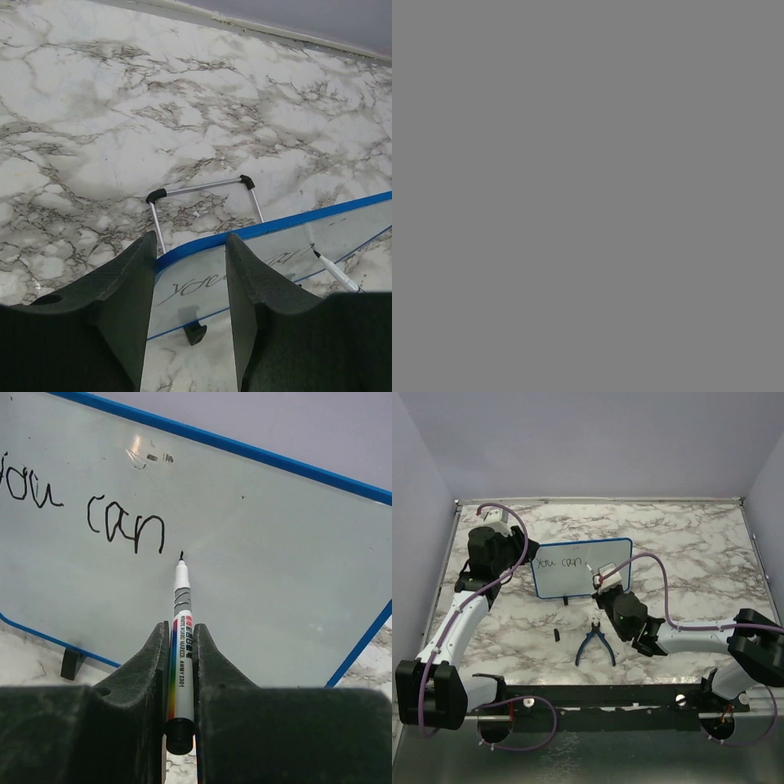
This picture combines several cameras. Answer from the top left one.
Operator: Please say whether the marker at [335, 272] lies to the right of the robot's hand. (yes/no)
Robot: Yes
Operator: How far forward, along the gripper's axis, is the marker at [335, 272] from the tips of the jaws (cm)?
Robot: 4.3 cm
